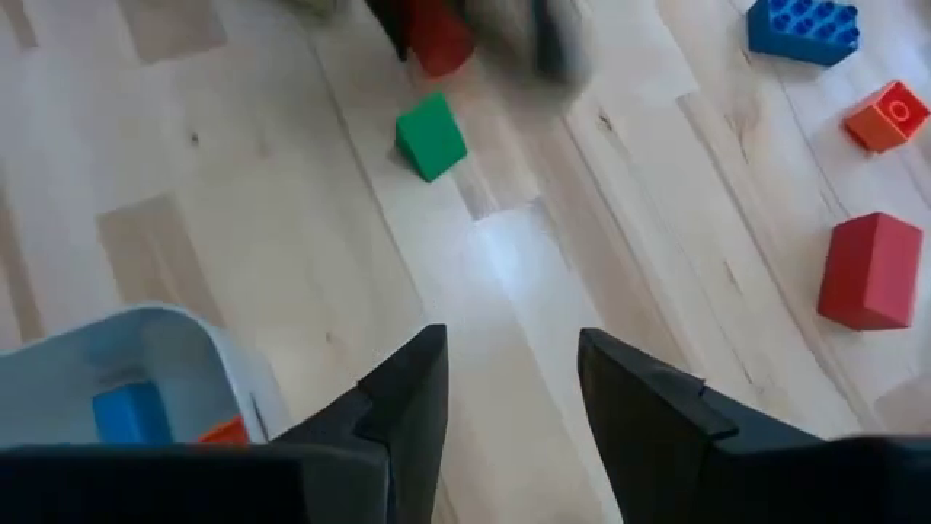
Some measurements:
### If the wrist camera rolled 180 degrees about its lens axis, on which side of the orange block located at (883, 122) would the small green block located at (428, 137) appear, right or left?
right

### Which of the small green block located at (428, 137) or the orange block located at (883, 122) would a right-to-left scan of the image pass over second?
the small green block

